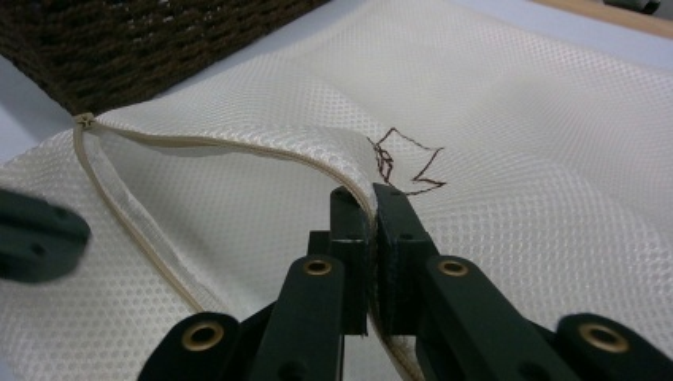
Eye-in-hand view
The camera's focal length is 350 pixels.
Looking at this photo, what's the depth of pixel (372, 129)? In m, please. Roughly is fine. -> 0.21m
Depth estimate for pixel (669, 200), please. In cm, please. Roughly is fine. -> 18cm
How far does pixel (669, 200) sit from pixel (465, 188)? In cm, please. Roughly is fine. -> 11cm
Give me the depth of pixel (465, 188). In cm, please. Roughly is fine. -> 18cm
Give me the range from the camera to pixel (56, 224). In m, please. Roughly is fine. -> 0.09m
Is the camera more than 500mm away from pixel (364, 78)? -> No
